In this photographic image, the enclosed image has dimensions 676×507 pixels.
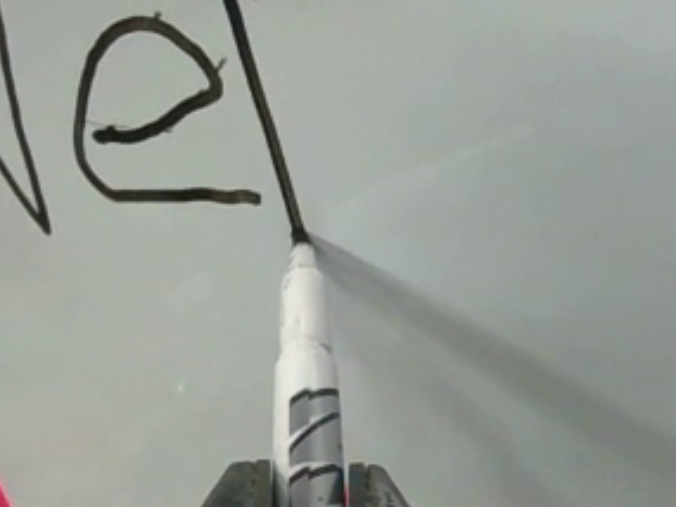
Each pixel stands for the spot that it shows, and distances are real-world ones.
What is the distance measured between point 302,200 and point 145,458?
91 mm

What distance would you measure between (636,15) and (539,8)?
0.044 feet

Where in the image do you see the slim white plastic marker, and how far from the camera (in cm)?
(304, 354), 15.1 cm

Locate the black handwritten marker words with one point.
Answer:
[81,133]

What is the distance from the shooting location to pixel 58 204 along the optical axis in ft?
0.68

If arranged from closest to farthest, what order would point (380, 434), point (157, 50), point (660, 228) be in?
point (660, 228)
point (157, 50)
point (380, 434)

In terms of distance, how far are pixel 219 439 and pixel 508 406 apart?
6.9cm

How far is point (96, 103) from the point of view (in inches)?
7.44

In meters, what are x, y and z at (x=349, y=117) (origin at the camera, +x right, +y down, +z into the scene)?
(0.002, -0.022, 0.167)

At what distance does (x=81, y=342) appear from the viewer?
22.7 cm

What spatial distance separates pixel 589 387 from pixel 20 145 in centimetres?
11.8

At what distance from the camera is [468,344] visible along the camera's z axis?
180 millimetres

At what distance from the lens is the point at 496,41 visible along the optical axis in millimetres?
150

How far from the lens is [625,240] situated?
156 millimetres

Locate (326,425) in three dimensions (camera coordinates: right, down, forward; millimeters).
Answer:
(-2, 24, 140)

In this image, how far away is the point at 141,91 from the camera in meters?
0.18

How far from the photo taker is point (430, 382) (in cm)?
18.7

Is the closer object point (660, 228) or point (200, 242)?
point (660, 228)

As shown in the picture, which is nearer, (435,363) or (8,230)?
(435,363)
